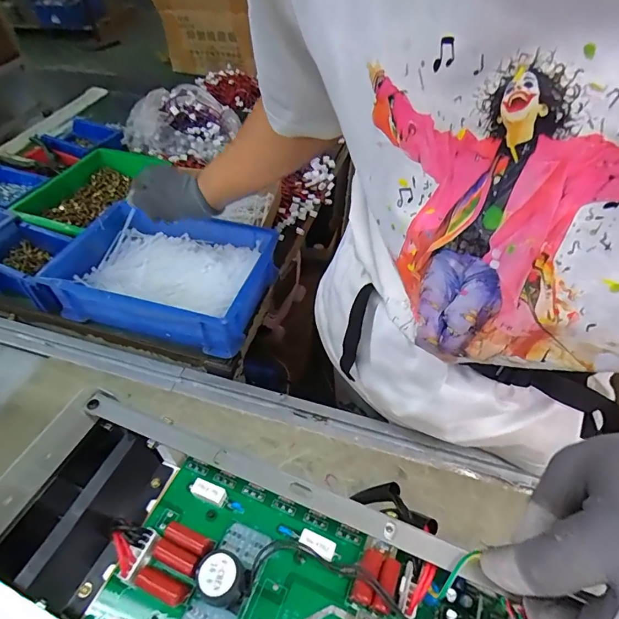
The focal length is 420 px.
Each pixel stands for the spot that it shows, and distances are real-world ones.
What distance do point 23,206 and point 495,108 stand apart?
0.768 metres

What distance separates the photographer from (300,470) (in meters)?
0.486

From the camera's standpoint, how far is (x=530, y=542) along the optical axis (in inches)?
7.46

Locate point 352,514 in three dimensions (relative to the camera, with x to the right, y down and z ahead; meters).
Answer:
(0.025, 0.119, 0.240)

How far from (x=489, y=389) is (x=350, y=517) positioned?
0.728ft

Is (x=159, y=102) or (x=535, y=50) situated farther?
(x=159, y=102)

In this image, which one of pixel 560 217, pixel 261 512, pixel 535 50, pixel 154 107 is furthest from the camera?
pixel 154 107

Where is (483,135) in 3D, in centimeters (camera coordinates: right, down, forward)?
(9.2, -9.2, 21.9)

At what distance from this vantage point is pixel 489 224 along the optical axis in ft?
0.767

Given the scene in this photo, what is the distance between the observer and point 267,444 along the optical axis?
1.653ft

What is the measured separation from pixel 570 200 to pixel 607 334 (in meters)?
0.102

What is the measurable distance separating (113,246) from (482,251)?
1.933 feet

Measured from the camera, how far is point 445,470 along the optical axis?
487 millimetres

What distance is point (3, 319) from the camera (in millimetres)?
634

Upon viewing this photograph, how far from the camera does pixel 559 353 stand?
0.289 m

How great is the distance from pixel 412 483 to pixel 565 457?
0.946 feet

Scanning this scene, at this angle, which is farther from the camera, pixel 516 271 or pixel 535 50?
pixel 516 271

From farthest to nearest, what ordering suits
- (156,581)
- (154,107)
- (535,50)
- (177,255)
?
(154,107) → (177,255) → (156,581) → (535,50)

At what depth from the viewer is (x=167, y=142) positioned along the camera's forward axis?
90.8cm

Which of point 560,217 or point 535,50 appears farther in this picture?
point 560,217

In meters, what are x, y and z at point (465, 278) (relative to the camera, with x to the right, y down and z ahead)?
(0.101, -0.020, 0.268)

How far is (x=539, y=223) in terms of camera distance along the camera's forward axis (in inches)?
8.57

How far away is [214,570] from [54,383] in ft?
1.485
